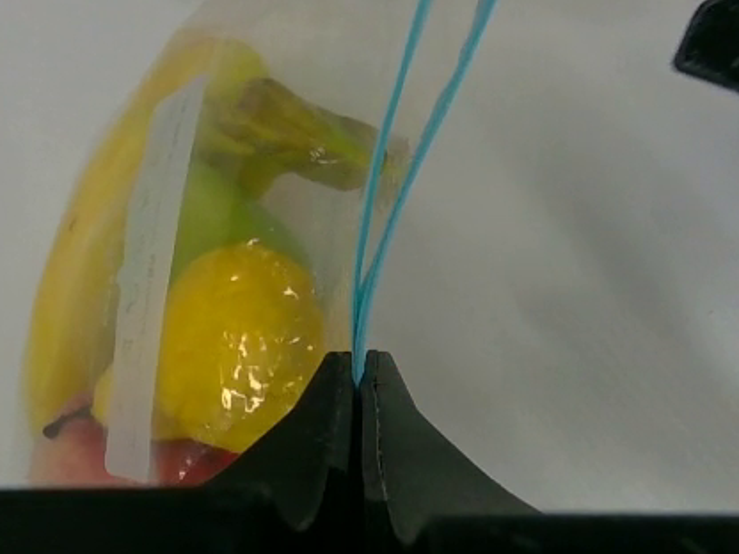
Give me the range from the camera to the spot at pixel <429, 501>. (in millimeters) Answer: 75 mm.
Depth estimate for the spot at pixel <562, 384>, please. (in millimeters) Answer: 317 mm.
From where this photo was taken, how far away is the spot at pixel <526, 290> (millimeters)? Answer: 330 mm.
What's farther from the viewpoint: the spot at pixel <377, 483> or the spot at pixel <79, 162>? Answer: The spot at pixel <79, 162>.
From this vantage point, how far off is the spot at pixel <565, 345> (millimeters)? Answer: 322 mm.
